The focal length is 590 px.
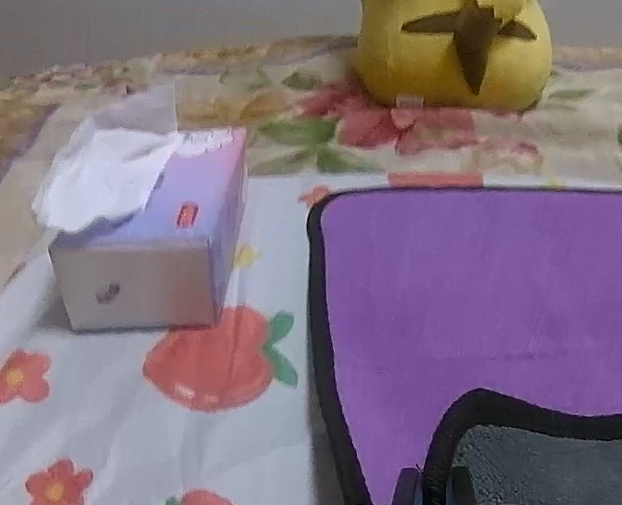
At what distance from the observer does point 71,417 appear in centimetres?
26.2

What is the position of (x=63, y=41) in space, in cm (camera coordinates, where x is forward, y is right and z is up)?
(156.7, -75.3, 63.6)

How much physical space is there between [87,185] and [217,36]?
55.33 inches

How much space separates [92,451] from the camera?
0.244m

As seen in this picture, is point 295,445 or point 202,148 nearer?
point 295,445

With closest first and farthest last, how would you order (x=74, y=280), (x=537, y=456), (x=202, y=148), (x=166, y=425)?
(x=537, y=456) → (x=166, y=425) → (x=74, y=280) → (x=202, y=148)

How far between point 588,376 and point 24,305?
0.325 m

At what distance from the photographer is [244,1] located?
153.2 cm

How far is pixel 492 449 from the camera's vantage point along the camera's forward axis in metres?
0.154

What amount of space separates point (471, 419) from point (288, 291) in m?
0.194

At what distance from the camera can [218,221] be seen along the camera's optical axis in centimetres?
30.9

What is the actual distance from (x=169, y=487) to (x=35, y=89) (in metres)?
0.715

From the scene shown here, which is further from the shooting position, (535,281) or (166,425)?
(535,281)

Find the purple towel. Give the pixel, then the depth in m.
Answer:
(535,296), 0.320 m

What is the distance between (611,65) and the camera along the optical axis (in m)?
0.841

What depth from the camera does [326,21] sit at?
61.41 inches

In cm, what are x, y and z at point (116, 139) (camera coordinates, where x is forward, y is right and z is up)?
(35.7, -12.5, 7.4)

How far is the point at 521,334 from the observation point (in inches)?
11.53
